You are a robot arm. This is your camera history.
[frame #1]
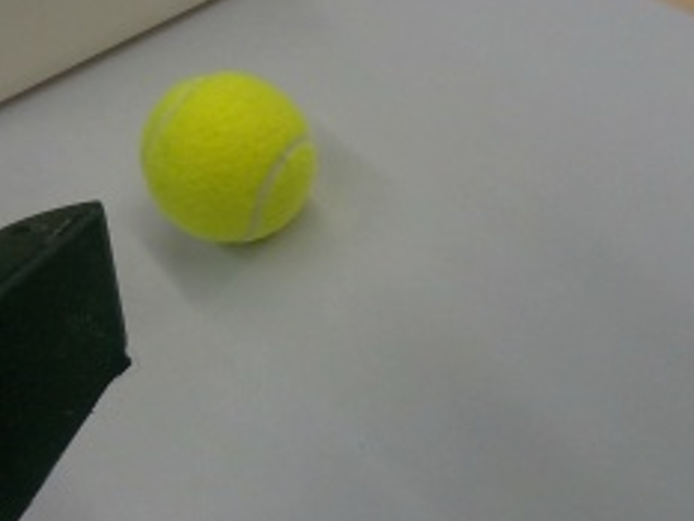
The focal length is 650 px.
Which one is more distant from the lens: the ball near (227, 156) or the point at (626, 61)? the point at (626, 61)
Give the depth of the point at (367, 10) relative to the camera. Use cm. around 37.2 cm
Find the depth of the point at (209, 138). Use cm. around 22.8 cm
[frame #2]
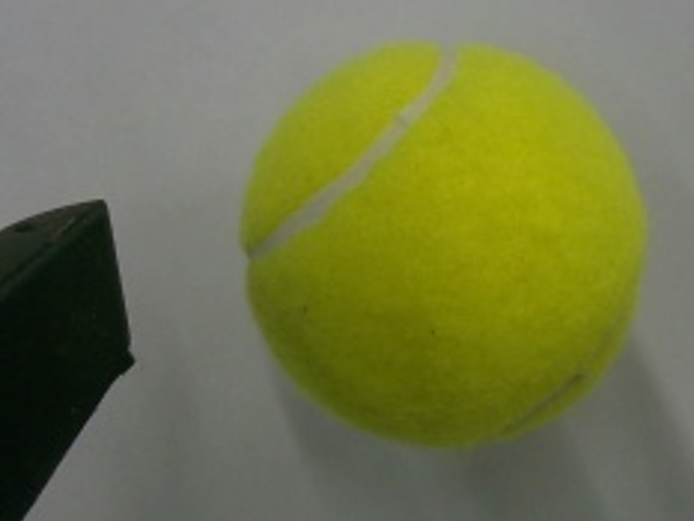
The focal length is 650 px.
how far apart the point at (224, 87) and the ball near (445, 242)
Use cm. around 9.4 cm
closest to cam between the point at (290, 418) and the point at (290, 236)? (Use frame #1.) the point at (290, 418)
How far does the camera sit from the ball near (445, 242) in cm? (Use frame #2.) around 8.0 cm
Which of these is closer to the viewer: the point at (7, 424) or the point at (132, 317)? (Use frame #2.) the point at (7, 424)
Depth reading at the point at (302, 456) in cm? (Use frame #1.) around 21.5 cm
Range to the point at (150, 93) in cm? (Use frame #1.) around 33.8 cm
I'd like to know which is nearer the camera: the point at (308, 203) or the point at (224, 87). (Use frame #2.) the point at (308, 203)
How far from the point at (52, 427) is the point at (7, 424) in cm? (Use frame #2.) around 0.8 cm
